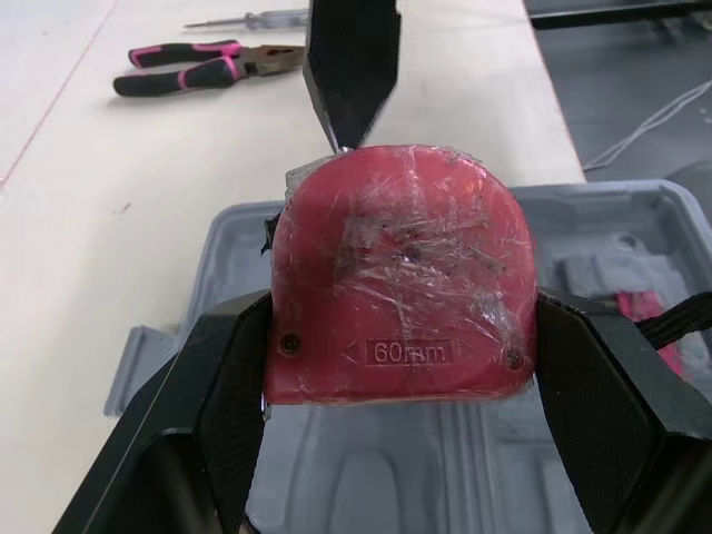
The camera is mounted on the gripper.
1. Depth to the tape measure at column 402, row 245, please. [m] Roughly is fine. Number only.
0.09
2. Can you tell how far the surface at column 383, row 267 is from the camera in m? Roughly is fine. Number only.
0.09
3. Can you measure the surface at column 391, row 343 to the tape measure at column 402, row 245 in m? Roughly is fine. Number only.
0.02
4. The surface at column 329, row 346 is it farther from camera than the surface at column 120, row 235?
no
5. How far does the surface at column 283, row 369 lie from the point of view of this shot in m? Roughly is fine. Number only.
0.09
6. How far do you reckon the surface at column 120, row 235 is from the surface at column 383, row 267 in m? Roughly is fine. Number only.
0.23
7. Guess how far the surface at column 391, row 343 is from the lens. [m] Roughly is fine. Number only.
0.09
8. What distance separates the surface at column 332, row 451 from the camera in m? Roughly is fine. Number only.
0.18
